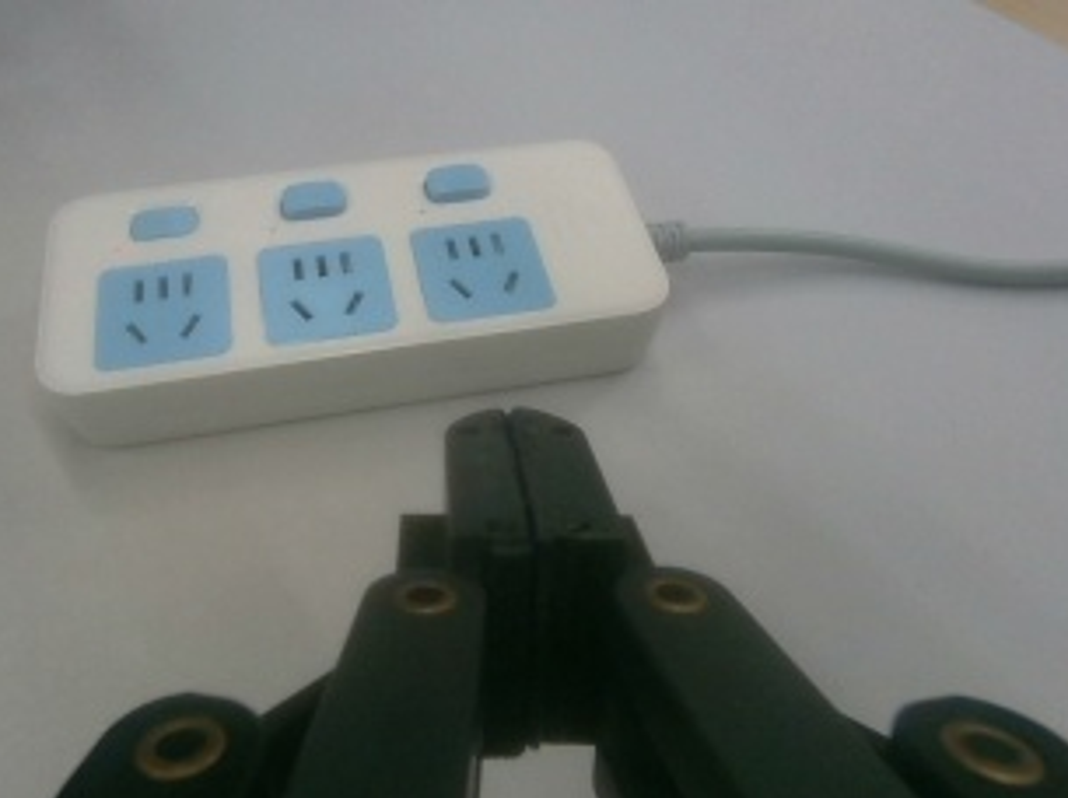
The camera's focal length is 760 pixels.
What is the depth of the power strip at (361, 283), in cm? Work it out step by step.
True size ≈ 16.4 cm
Endpoints: (38, 330), (648, 243)
Size in pixels = sqrt((648 - 38)^2 + (330 - 243)^2) = 616 px
Depth = focal length * true size / size in pixels = 760 * 16.4 / 616 = 20.2 cm
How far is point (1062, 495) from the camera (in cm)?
20.7
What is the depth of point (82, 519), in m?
0.20
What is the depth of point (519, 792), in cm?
16.7
